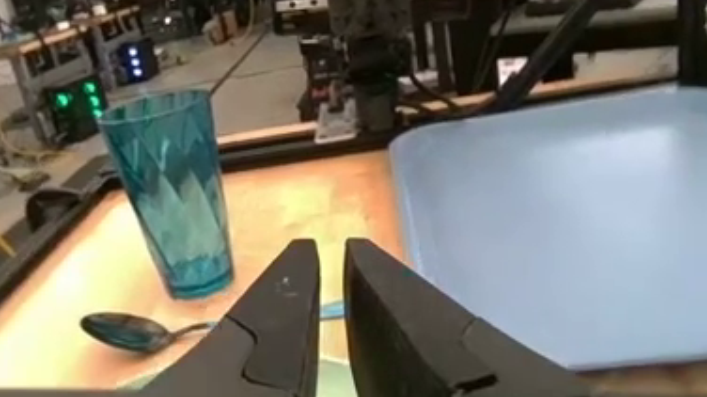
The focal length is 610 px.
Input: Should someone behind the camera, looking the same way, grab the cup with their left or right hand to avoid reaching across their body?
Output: left
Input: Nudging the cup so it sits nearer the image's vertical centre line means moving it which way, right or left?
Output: right
